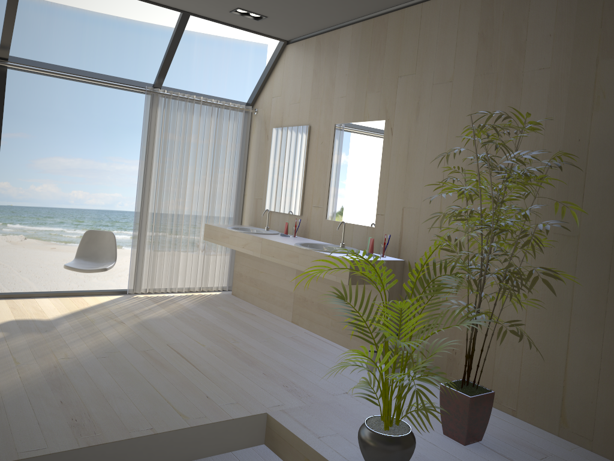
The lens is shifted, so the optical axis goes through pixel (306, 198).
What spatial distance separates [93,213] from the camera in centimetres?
1471

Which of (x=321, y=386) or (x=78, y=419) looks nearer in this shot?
(x=78, y=419)

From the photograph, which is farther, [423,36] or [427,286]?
[423,36]

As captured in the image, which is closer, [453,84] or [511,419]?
[511,419]

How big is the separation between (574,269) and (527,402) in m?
0.84

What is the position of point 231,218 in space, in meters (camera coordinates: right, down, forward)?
(-0.84, 0.22, 5.91)

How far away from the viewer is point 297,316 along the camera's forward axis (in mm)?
4821

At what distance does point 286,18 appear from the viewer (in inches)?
189

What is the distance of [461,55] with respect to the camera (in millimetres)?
3674

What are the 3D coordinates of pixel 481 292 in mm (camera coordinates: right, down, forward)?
(876, 472, 2669)

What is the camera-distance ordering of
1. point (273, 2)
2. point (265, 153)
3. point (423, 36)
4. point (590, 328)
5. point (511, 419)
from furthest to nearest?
point (265, 153), point (273, 2), point (423, 36), point (511, 419), point (590, 328)

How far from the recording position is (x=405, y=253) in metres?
3.97

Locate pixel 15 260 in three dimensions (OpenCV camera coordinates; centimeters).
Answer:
(-764, 163, 1391)

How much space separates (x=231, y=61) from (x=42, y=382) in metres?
13.8

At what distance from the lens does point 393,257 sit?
13.4ft

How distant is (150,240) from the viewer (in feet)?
17.6

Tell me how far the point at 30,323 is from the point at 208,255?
6.62 feet

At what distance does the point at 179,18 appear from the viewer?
4.94m

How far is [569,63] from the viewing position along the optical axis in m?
3.04

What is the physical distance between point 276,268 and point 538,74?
2.97 metres

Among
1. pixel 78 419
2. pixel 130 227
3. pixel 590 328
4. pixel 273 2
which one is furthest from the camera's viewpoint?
pixel 130 227

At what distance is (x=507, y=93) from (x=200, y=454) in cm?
274

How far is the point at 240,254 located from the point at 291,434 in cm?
321
